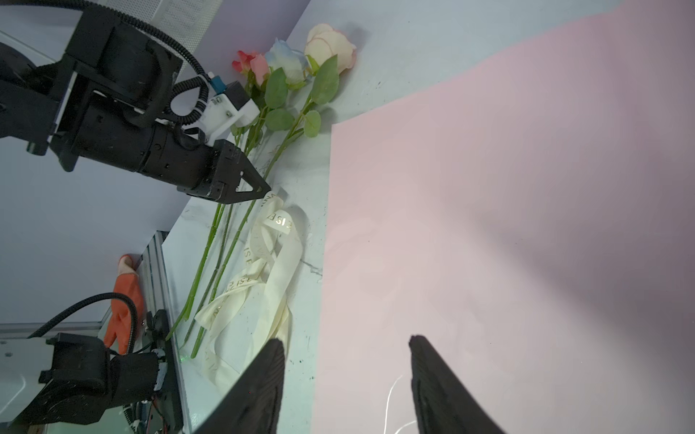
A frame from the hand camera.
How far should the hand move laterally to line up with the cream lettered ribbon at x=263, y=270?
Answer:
Just about 3.8 in to the left.
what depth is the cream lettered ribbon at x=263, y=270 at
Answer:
Roughly 12.2 in.
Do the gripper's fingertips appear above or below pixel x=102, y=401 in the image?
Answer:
In the image, the gripper's fingertips are above pixel x=102, y=401.
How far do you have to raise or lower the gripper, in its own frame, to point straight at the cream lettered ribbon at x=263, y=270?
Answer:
Shift 4.6 in down.
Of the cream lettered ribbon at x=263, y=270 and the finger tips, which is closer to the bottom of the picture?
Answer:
The finger tips are nearer the bottom of the picture than the cream lettered ribbon at x=263, y=270.
